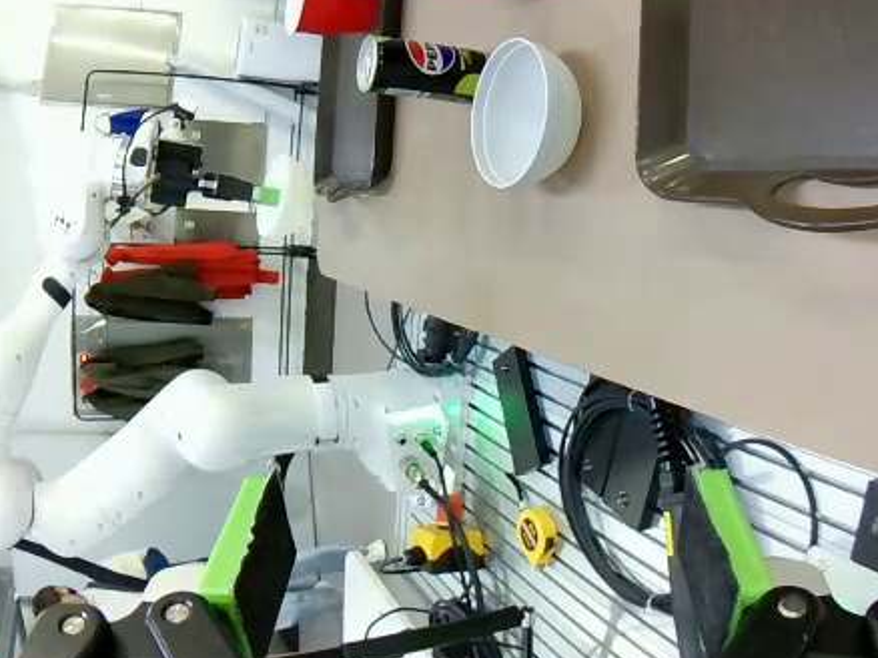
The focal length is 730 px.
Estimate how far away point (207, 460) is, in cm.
90.0
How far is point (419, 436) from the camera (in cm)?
100.3
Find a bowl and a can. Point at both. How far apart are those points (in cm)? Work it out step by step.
Bowl: at (502, 141), depth: about 57.9 cm
Can: at (395, 67), depth: about 60.8 cm
Gap in the image plane: about 11.5 cm
Depth gap = 60.8 - 57.9 = 2.9 cm
Total distance = sqrt(gap in the image plane^2 + depth gap^2) = sqrt(11.5^2 + 2.9^2) = 11.9 cm
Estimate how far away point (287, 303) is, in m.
4.314
